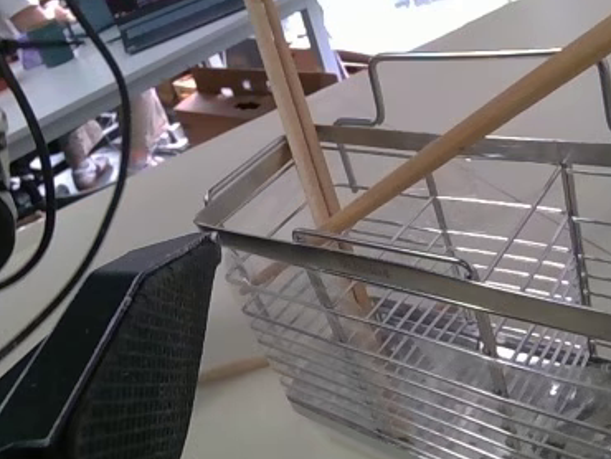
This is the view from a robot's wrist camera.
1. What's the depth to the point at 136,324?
0.07 metres
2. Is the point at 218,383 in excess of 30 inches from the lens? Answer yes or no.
no
